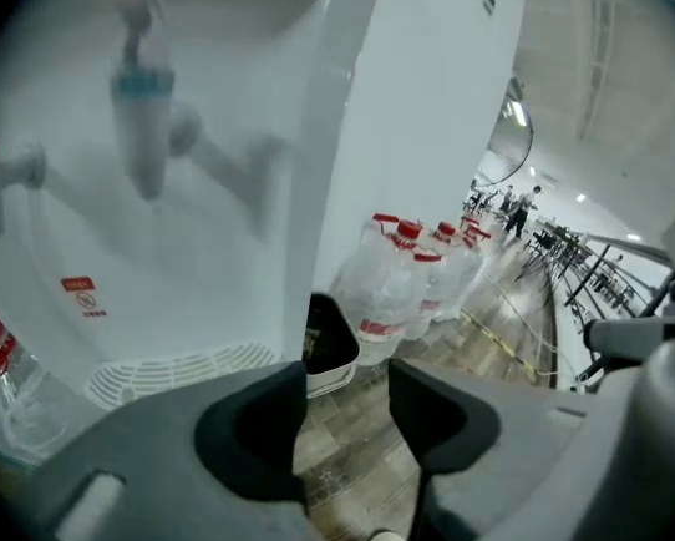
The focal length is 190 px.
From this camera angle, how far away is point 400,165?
1.642ft

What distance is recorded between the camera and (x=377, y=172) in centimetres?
47.8

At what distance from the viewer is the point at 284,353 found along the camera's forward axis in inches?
8.10

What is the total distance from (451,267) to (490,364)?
0.625 m

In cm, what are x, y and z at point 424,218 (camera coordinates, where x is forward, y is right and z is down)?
(70.8, 35.2, -21.4)

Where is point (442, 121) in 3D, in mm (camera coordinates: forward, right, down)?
(475, 344, -503)

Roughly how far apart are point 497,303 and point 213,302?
5.752 ft

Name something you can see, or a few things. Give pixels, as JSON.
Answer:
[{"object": "taps", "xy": [143, 120]}]

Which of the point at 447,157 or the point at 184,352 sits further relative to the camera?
the point at 447,157

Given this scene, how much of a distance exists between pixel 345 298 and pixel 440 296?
15.74 inches

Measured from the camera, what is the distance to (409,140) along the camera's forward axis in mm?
460

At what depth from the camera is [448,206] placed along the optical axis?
0.765 metres

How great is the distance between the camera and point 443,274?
2.052 feet

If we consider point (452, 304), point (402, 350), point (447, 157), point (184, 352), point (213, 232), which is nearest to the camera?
point (213, 232)

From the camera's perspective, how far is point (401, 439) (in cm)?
46.3

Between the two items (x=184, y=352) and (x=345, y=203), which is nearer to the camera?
(x=184, y=352)

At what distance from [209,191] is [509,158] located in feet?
22.583

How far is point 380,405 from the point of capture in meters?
0.551
